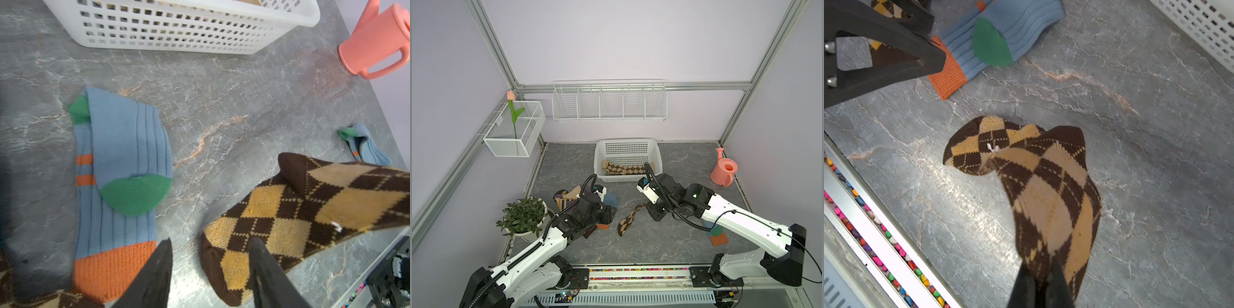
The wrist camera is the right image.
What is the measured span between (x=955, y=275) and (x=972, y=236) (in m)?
0.05

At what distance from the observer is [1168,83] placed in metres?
0.27

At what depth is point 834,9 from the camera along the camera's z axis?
113 mm

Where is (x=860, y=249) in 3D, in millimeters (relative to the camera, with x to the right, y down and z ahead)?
(-211, 111, 307)

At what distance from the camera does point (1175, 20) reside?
0.26 metres

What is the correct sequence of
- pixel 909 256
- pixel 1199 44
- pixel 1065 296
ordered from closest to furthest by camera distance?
pixel 1065 296
pixel 1199 44
pixel 909 256

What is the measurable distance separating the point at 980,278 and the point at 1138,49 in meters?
0.32

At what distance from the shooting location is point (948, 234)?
29.4 cm

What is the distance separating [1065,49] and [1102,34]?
1.88 inches

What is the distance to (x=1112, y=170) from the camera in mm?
276

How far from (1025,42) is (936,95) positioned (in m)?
0.13

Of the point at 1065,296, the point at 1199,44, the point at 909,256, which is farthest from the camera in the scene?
the point at 909,256

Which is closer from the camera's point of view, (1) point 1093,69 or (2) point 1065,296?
(2) point 1065,296

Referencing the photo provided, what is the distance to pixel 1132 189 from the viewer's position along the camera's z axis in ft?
0.90

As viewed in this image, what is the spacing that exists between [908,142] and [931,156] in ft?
0.12

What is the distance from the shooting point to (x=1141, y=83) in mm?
274

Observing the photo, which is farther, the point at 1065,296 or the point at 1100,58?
the point at 1100,58

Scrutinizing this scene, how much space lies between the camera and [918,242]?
0.30m

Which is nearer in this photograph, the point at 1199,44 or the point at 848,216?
the point at 1199,44

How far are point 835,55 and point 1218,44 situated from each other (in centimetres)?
32.7

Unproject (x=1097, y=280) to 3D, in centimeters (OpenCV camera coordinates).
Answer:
(8.0, 13.6, 27.6)

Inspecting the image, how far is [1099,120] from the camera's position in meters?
0.28

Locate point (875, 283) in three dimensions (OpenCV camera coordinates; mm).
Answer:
(-188, 148, 303)
